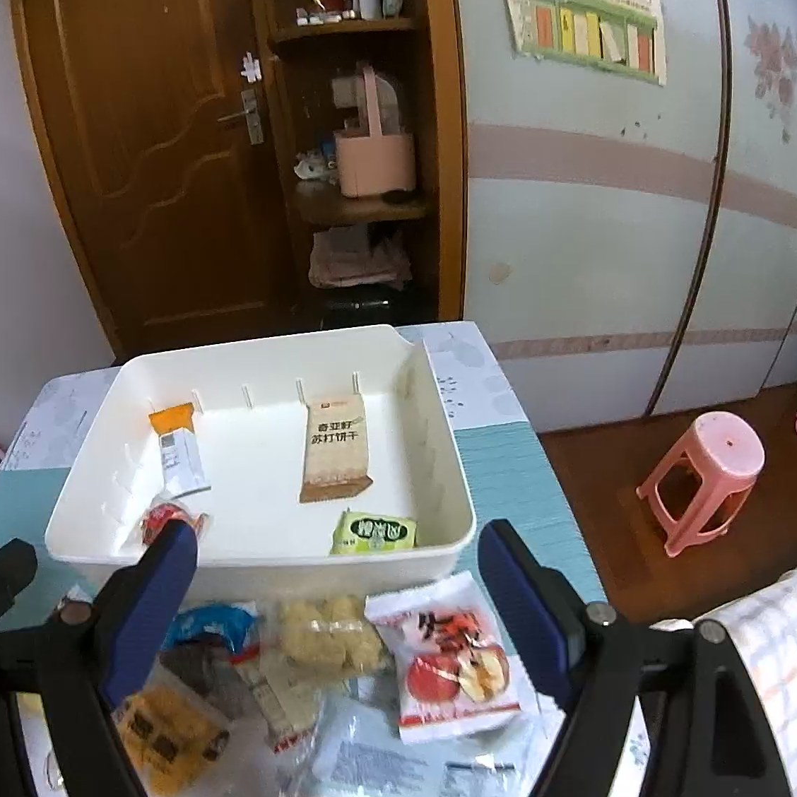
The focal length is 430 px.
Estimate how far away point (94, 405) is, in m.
0.524
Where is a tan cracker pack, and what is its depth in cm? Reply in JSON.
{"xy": [335, 448], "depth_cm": 40.2}
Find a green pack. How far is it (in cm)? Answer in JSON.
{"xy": [375, 532], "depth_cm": 32.7}
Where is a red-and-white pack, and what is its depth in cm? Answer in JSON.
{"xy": [448, 648], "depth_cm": 22.5}
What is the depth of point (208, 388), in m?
0.458
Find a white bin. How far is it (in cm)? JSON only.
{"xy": [264, 568], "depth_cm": 25.2}
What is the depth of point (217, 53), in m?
0.976
